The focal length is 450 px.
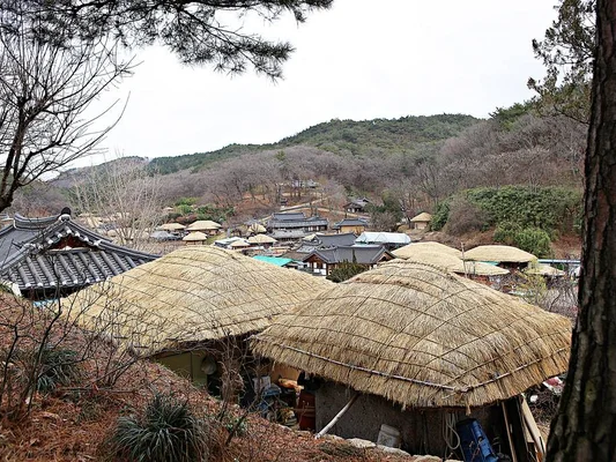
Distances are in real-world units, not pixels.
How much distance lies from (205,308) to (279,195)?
46.9m

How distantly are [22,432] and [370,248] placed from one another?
2125 centimetres

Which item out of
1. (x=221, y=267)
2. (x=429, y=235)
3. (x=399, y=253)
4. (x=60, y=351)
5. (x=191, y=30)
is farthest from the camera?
(x=429, y=235)

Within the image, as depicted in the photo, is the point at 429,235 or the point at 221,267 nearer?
the point at 221,267

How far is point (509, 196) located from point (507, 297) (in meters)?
23.2

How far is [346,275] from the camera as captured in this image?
51.1 ft

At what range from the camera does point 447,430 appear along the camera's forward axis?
18.6ft

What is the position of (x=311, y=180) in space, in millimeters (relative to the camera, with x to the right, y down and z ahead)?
(442, -6559, 58356)

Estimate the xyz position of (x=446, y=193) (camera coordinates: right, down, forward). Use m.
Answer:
(11.88, -3.22, 38.52)

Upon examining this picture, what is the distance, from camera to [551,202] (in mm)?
26238

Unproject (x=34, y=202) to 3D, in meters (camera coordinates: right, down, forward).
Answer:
(-9.16, -0.95, 14.83)

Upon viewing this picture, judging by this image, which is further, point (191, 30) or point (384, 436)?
point (384, 436)

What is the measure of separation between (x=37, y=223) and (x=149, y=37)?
23.6 ft

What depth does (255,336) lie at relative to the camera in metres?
7.27

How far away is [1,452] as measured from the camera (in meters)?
2.67

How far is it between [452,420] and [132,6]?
6102 millimetres

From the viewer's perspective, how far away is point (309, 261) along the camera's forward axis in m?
25.2

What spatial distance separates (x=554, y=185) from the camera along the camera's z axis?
2885cm

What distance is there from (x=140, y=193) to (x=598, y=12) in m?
21.9

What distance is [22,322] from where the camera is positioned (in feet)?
16.7

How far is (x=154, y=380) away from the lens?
187 inches

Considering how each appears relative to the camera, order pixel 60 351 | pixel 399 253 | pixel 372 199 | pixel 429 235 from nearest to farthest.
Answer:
pixel 60 351, pixel 399 253, pixel 429 235, pixel 372 199

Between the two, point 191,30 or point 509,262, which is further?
point 509,262
